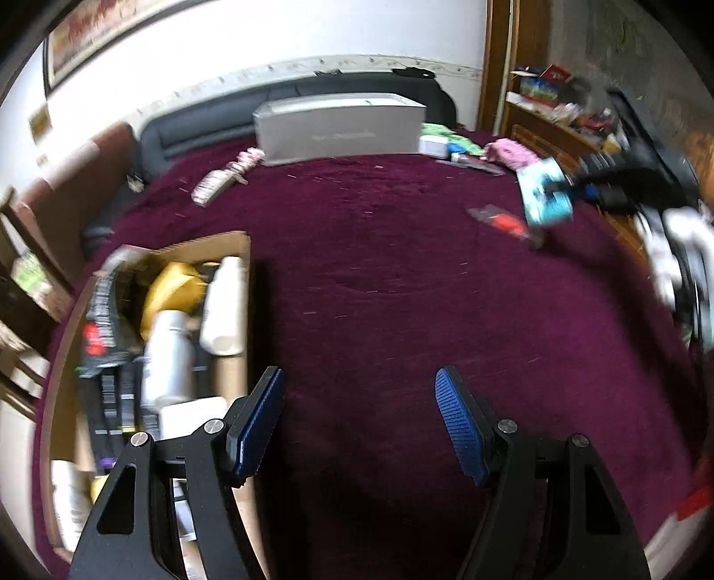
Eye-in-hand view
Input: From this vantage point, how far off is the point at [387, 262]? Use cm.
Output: Seen from the camera, the point at [387, 262] lies at a depth of 26.1 cm.
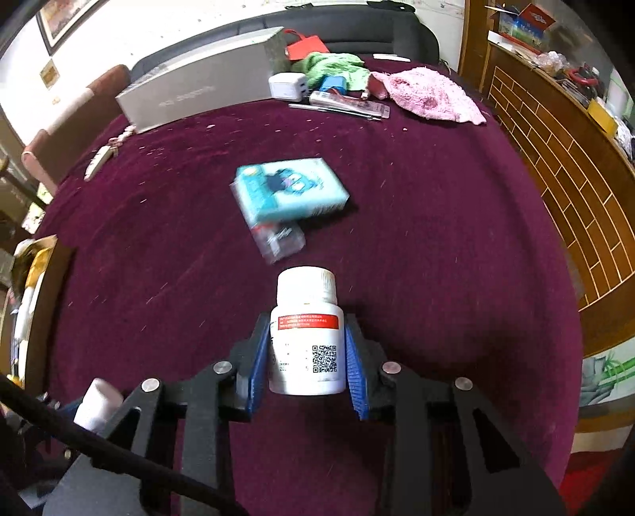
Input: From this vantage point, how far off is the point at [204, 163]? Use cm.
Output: Seen from the camera, the point at [204, 163] lies at a depth of 25.0 cm.
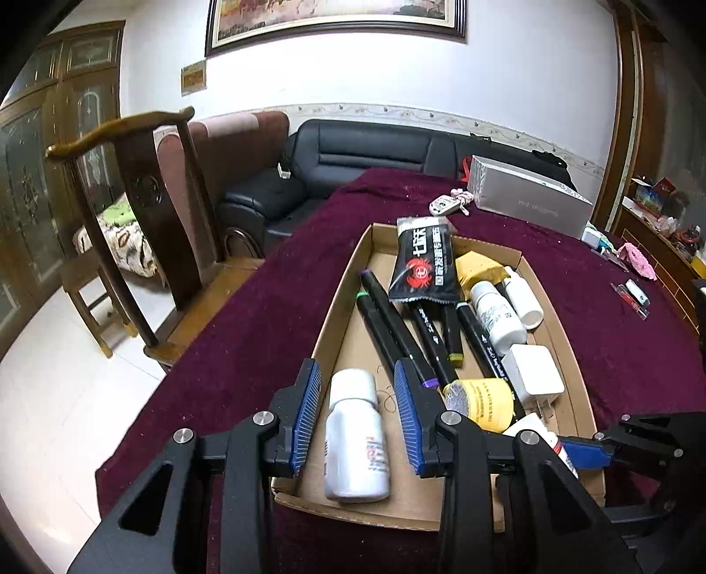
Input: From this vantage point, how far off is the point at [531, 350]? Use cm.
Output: Seen from the camera, the point at [531, 350] lies at a depth of 18.1 cm.
